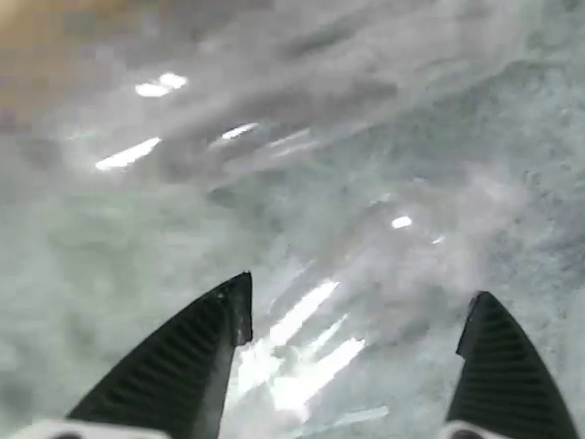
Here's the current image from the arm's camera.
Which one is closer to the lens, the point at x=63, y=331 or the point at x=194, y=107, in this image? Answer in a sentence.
Of the point at x=63, y=331 and the point at x=194, y=107, the camera is closer to the point at x=194, y=107.
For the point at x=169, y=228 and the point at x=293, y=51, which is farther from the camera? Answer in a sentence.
Between the point at x=169, y=228 and the point at x=293, y=51, the more distant from the lens is the point at x=169, y=228.
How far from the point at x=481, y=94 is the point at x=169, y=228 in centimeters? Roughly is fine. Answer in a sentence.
The distance separating the point at x=169, y=228 and the point at x=481, y=94 is roughly 10 cm.
